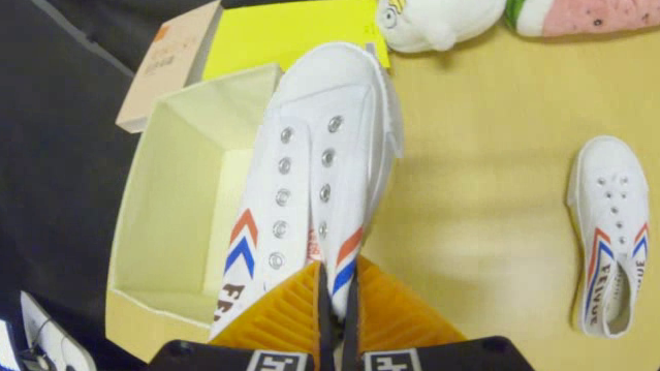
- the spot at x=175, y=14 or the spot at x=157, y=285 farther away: spot at x=175, y=14
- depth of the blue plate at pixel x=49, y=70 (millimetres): Can't see any blue plate.
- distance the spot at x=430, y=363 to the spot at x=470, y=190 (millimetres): 315
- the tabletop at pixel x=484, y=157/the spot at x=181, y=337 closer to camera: tabletop at pixel x=484, y=157
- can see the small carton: YES.
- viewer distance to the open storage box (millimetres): 405
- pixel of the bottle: Not found.
